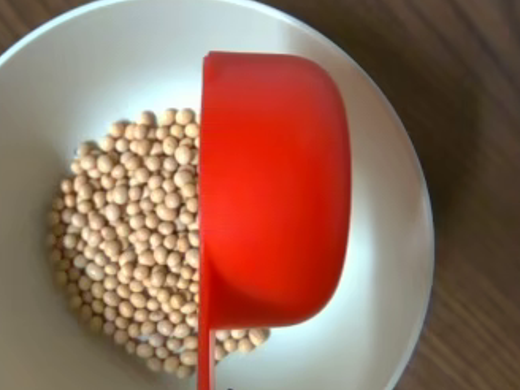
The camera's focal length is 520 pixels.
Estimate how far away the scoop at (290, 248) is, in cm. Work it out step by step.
True size ≈ 2.7 cm
Opposite edges: (199, 247), (344, 249)
Apparent size = √((344 − 199)² + (249 − 247)²) = 145 px
Depth = focal length × true size ÷ apparent size = 520 × 2.7 ÷ 145 = 9.7 cm
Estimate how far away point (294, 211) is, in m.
0.091
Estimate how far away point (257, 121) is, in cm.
9.3
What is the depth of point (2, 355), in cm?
18.8
